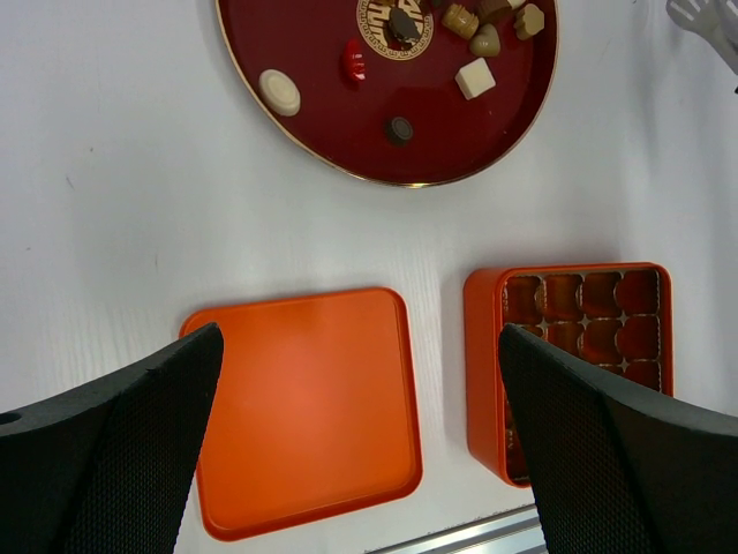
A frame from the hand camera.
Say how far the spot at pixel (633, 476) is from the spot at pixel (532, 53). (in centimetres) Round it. The distance is about 44 centimetres.
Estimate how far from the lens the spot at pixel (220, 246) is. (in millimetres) Around 357 millimetres.
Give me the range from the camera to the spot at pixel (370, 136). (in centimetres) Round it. Approximately 39 centimetres.
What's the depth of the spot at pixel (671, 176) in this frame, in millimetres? Roughly 484 millimetres.
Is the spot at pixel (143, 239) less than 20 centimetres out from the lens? No.
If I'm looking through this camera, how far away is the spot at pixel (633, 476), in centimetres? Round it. It's about 8 centimetres away.
